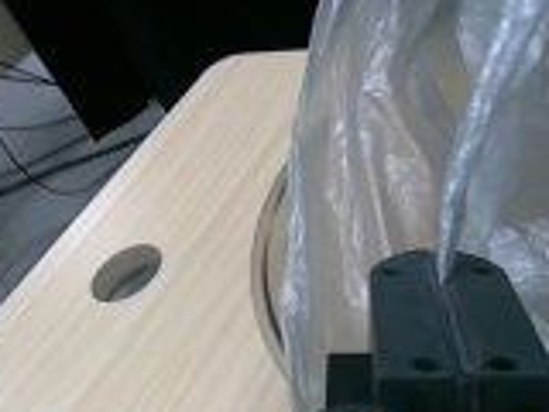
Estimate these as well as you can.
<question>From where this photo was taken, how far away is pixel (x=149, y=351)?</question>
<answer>16.7 in</answer>
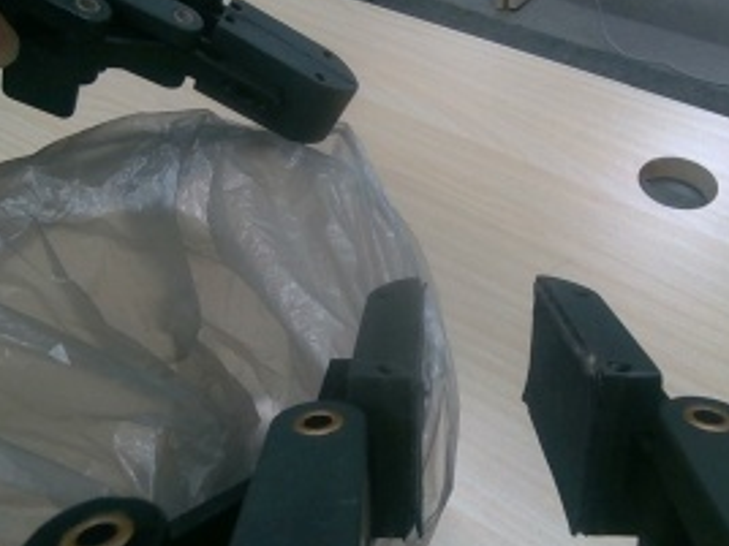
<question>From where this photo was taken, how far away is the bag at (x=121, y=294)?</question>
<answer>6.9 in</answer>
